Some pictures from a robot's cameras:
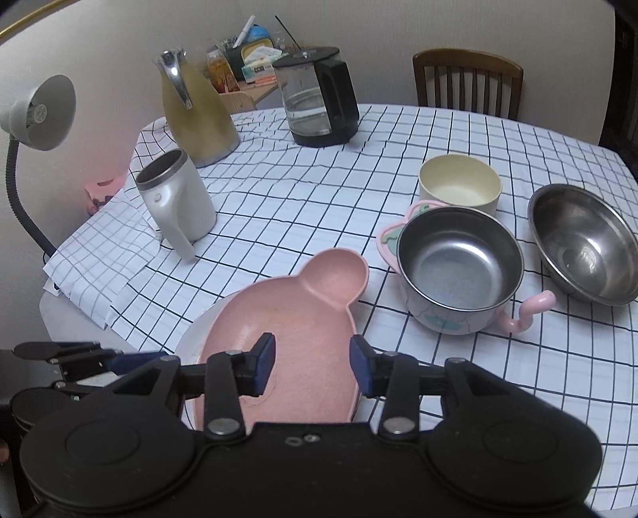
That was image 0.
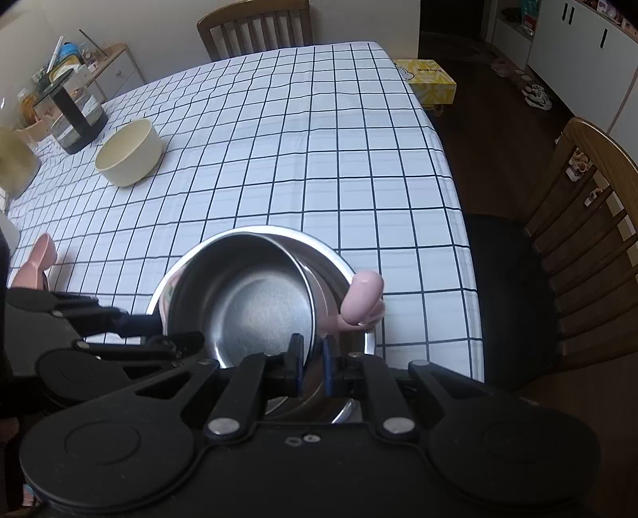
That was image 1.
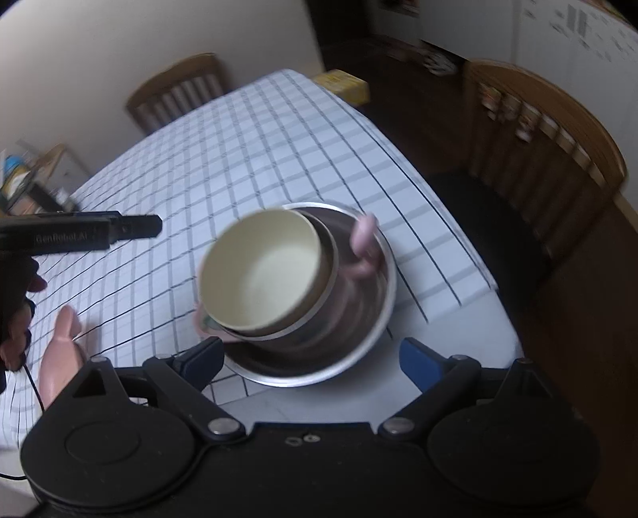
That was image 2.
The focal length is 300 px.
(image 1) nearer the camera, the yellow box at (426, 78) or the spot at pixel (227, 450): The spot at pixel (227, 450)
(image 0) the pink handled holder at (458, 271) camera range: 0.285 metres
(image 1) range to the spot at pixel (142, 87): 0.560 metres
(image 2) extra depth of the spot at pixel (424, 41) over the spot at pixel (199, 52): 0.885 metres
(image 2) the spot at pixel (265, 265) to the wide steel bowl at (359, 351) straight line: 0.102 metres
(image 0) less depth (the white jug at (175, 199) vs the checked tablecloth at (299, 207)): The white jug
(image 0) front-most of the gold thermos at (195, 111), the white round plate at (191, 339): The white round plate
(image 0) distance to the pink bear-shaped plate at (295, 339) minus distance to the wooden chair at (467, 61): -0.524 metres
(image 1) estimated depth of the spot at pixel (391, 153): 0.338 metres
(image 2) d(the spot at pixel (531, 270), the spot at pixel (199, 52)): 1.409 metres
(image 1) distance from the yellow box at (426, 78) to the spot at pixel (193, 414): 1.303 metres
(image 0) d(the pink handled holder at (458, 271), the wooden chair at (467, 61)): 1.059 metres
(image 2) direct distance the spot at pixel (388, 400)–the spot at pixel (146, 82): 1.369 metres
